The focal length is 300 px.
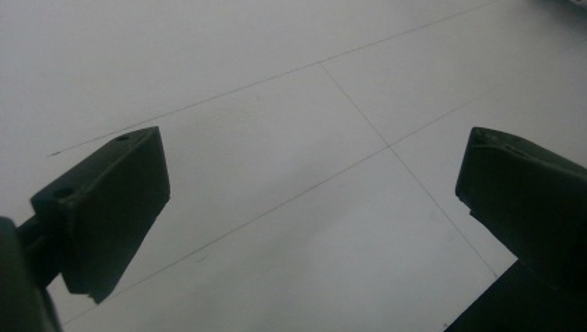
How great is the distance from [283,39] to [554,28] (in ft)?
1.056

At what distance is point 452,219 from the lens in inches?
7.84

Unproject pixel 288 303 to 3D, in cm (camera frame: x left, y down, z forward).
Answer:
(0.2, 7.2, 15.6)

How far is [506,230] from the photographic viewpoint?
7.2 centimetres

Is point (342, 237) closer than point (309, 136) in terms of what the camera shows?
Yes

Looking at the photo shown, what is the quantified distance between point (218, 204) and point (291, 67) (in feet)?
0.424

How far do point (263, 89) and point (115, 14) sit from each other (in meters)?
0.135

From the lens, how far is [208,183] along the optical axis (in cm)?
18.2

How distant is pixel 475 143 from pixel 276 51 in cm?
20.1

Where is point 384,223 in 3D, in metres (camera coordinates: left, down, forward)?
(-0.058, 0.037, 0.189)

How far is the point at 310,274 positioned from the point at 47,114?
18.7 centimetres

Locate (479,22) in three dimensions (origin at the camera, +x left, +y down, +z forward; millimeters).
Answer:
(-203, -154, 321)

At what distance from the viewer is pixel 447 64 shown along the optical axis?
0.913 ft

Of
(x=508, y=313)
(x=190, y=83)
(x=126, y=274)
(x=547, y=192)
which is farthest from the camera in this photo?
(x=190, y=83)

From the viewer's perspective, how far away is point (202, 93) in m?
0.214

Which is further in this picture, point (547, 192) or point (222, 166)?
point (222, 166)

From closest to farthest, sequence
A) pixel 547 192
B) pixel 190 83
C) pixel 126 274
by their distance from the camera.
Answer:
pixel 547 192 < pixel 126 274 < pixel 190 83

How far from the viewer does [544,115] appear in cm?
26.7

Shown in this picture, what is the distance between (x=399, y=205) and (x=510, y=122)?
0.144 metres

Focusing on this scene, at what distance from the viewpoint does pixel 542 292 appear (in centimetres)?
18.2

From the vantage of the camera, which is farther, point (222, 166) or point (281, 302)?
point (222, 166)

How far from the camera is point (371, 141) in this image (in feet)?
0.720

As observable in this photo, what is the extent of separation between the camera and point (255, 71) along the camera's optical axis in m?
0.233
